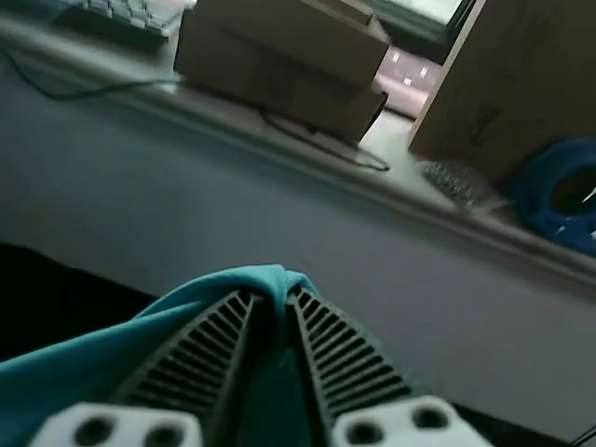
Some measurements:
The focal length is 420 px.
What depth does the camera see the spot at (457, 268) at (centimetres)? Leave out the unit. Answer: 48.9
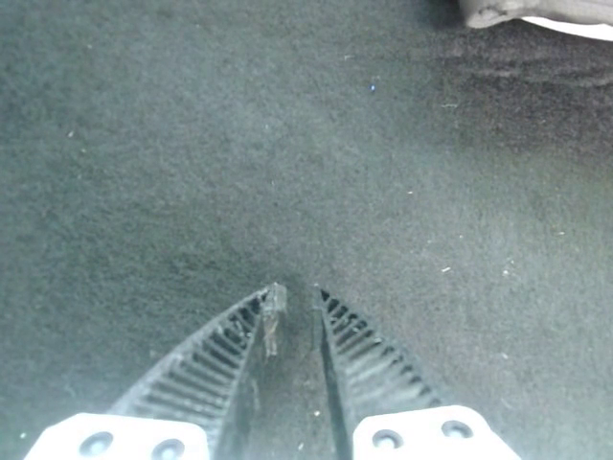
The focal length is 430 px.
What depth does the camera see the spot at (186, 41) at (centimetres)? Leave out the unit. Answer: 15.3
